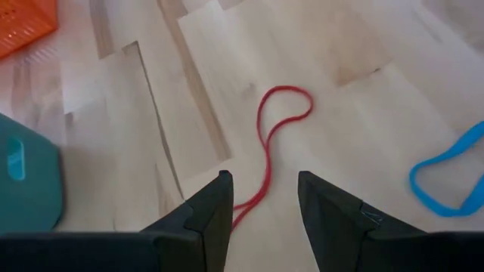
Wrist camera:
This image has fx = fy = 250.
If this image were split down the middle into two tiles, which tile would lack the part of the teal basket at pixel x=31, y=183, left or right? right
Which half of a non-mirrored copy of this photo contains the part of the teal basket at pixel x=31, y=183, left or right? left
